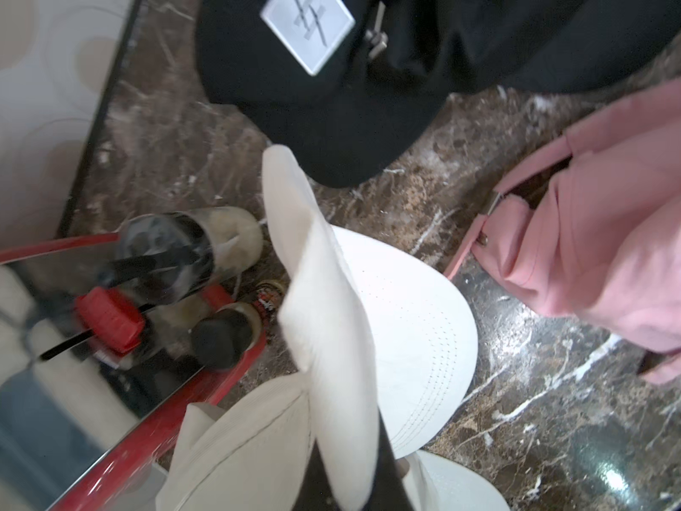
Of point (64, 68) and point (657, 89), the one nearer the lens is point (657, 89).
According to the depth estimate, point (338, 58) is 22.2 cm from the camera.
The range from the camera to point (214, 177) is 30.3 cm.
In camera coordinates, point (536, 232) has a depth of 20.8 cm.
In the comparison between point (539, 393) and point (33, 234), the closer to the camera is point (539, 393).
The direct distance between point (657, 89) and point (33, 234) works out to 63.2 cm.
